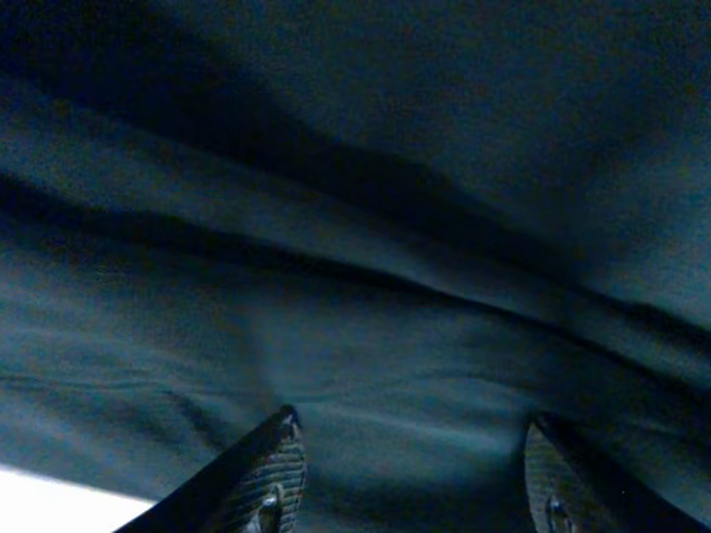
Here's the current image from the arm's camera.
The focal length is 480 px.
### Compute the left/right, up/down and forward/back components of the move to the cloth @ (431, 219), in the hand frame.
0.3 cm to the right / 4.5 cm up / 0.4 cm forward.

